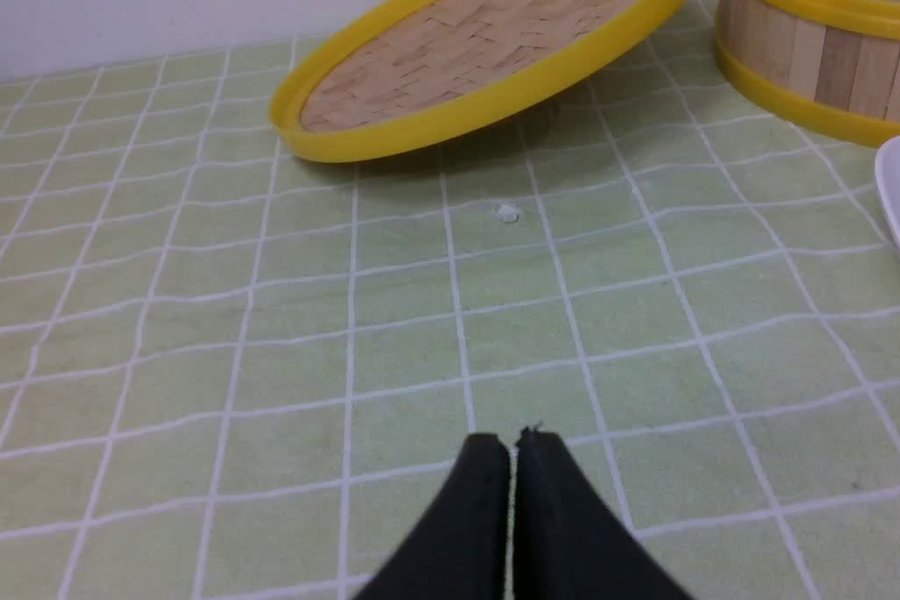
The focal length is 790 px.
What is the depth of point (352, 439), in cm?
30.0
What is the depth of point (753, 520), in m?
0.257
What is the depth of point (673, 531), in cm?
25.7
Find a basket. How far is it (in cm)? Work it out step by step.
Location: (867, 67)
Edges: (871, 145), (893, 1)
Apparent span = √((893 - 871)² + (145 - 1)²) = 146 px
Actual span ≈ 7.0 cm
Depth = focal length × actual span / apparent span = 790 × 7.0 / 146 = 37.9 cm
